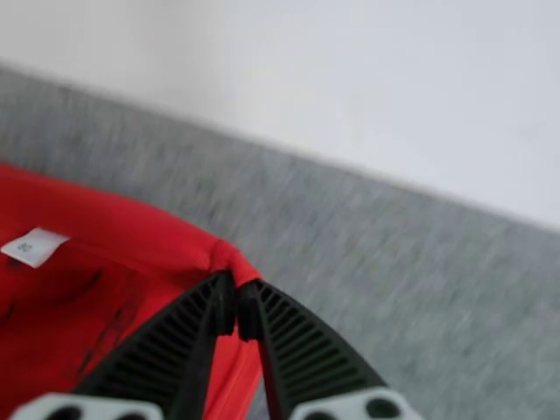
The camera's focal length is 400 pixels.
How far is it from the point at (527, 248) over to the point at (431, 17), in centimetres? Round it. about 21 cm
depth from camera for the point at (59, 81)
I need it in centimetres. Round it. about 36 cm
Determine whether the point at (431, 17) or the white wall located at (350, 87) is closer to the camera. the point at (431, 17)
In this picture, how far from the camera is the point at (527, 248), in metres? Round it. about 0.34 m
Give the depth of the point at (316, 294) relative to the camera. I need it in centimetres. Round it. about 28 cm
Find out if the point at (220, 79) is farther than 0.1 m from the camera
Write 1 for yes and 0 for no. 1
